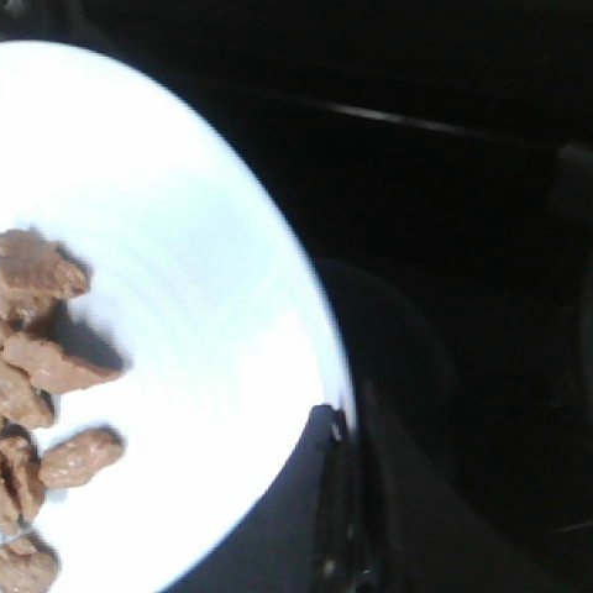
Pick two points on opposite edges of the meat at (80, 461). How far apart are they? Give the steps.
Real span ~ 1.1 cm
Edges: (69, 440), (89, 478)
Apparent span = sqrt((89 - 69)**2 + (478 - 440)**2) = 43 px
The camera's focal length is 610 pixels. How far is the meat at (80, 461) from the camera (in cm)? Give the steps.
Distance = focal length * real span / apparent span = 610 * 1.1 / 43 = 15.6 cm
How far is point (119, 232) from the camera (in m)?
0.147
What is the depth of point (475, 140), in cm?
22.9
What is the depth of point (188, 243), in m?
0.138
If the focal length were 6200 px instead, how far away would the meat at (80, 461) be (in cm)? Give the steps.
Distance = focal length * real span / apparent span = 6200 * 1.1 / 43 = 158.6 cm
